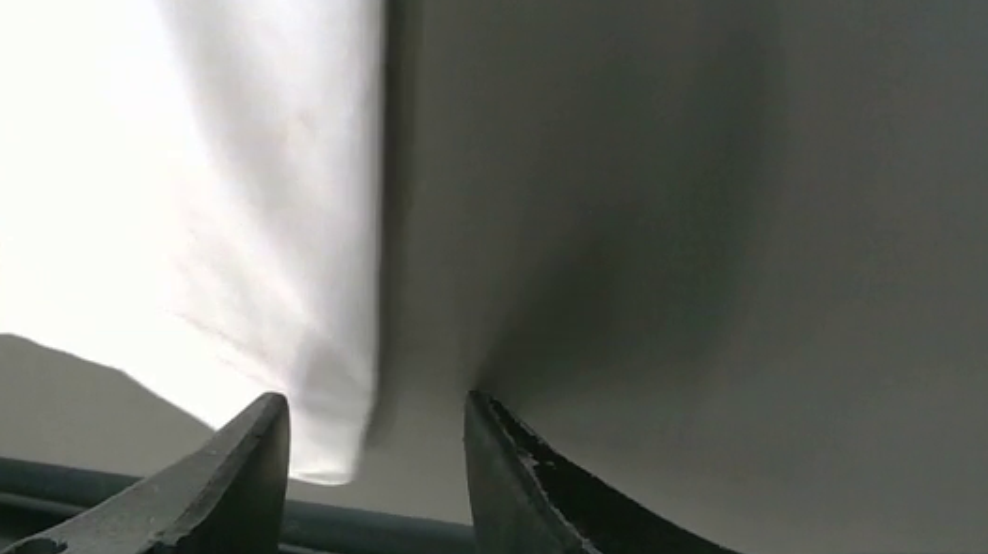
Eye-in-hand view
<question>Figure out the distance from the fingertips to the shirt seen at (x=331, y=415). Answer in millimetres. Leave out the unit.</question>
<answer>22</answer>
